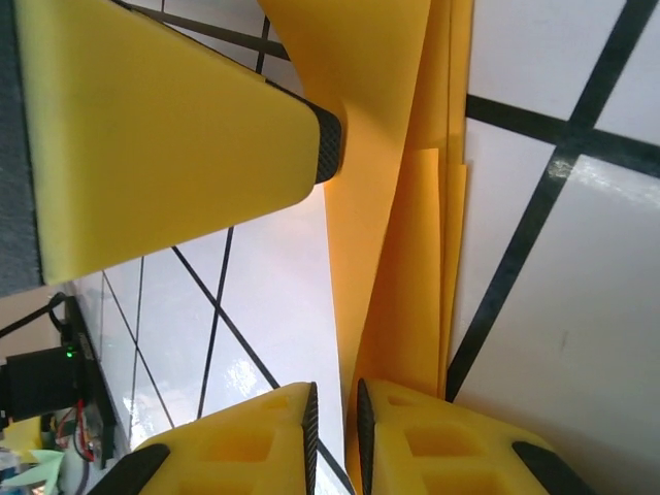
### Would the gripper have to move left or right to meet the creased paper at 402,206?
right

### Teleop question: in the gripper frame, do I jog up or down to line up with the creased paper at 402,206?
up

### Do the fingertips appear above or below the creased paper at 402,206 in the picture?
below

